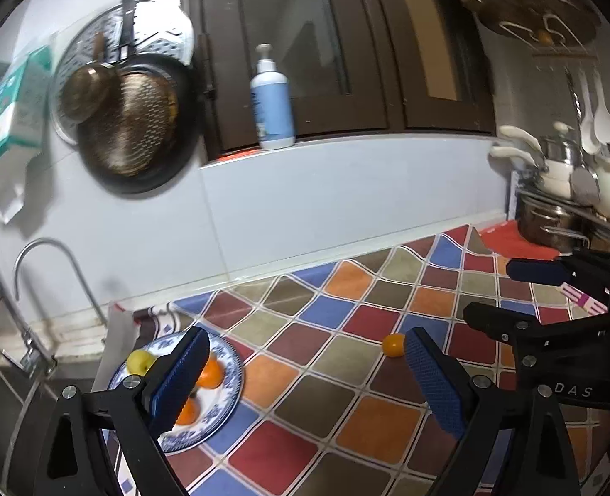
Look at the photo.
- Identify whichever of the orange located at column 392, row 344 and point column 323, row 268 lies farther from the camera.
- Looks like point column 323, row 268.
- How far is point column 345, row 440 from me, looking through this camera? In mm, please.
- 191 millimeters or so.
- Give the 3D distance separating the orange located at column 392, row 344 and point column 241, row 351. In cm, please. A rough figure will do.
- I'd say 20 centimeters.
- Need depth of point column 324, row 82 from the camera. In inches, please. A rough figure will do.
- About 16 inches from the camera.
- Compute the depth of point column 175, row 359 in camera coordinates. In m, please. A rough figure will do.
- That's 0.08 meters.
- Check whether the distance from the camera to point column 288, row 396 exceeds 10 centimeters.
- Yes
